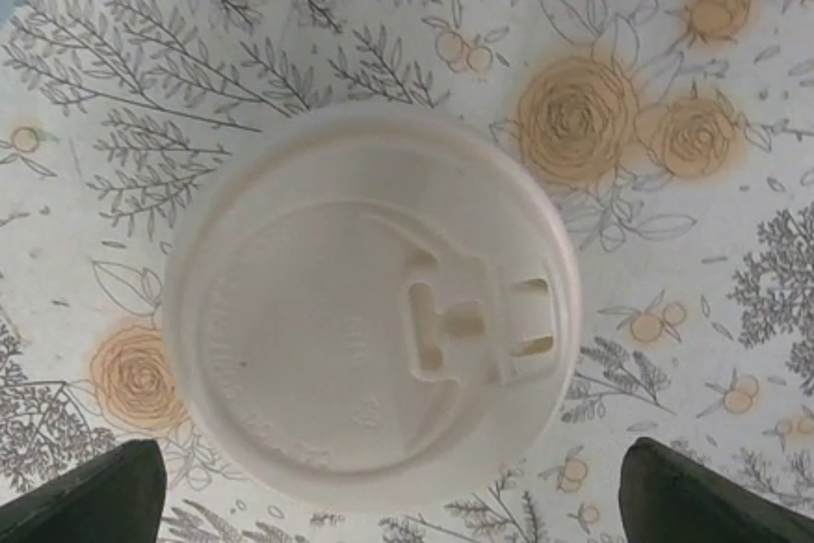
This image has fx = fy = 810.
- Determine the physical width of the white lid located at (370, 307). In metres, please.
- 0.084 m.
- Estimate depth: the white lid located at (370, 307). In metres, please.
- 0.159 m.
